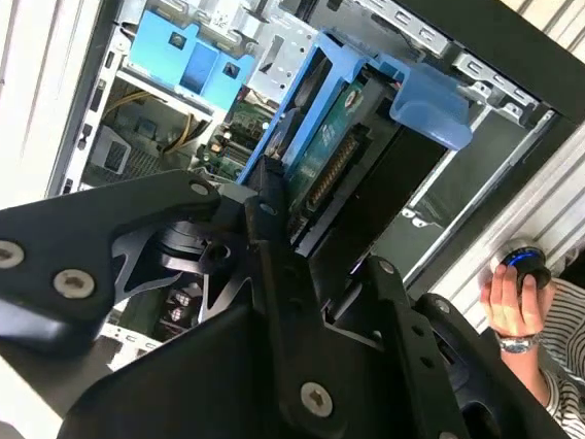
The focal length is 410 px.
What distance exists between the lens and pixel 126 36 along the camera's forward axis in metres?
0.291

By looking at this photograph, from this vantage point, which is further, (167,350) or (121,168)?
(121,168)

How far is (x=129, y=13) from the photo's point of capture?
28.4cm

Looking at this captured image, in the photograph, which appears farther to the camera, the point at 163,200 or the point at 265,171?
the point at 265,171

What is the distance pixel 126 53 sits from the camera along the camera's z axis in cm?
29.7

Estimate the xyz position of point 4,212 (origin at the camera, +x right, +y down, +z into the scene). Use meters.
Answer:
(-0.052, -0.001, 0.071)

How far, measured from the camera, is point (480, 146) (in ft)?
1.449

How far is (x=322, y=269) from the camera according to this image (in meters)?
0.128

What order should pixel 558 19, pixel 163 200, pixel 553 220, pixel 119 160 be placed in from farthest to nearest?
pixel 553 220
pixel 558 19
pixel 119 160
pixel 163 200

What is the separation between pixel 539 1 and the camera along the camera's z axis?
0.452 m

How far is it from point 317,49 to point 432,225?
31.4 cm

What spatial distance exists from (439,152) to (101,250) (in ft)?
0.289

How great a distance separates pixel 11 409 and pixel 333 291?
88 millimetres

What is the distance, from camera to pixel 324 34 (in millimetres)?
179

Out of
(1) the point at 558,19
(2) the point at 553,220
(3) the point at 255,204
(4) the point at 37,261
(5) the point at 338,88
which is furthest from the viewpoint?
(2) the point at 553,220

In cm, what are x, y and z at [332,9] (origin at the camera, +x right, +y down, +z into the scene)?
(2.9, -15.5, 30.2)

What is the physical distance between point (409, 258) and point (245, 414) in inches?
16.36

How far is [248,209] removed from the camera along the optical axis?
11.5 cm

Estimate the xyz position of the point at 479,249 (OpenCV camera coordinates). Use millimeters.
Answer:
(275, 45, 609)

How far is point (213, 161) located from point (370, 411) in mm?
451

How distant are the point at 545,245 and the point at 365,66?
0.602m

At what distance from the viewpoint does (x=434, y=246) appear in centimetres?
41.7

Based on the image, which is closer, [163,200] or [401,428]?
[401,428]
